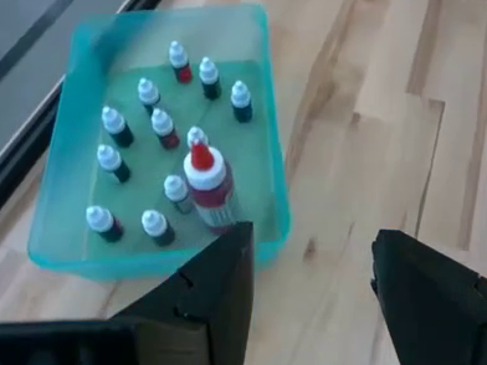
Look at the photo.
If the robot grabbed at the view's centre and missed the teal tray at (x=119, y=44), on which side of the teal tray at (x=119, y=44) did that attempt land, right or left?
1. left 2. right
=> 2.
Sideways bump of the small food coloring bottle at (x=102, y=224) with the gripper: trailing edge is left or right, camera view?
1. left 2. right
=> 2.
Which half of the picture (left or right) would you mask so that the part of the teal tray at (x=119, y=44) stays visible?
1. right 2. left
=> 1.
